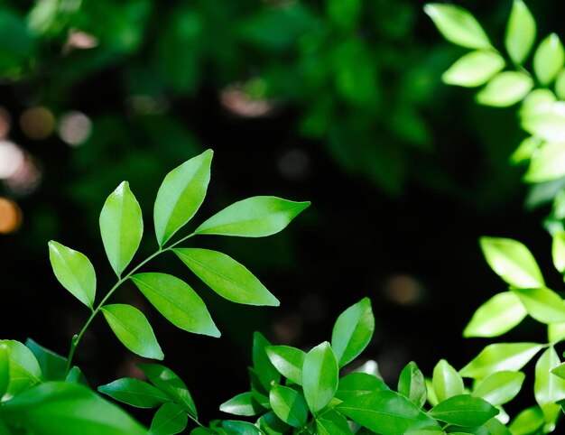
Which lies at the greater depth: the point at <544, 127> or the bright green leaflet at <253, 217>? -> point at <544, 127>
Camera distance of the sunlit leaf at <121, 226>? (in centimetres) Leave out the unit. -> 40.3
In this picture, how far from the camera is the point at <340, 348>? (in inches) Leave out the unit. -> 16.5
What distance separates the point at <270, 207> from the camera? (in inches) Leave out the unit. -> 15.6
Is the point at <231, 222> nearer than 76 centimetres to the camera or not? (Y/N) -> Y
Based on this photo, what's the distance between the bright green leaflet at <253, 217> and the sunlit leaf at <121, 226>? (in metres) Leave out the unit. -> 0.051
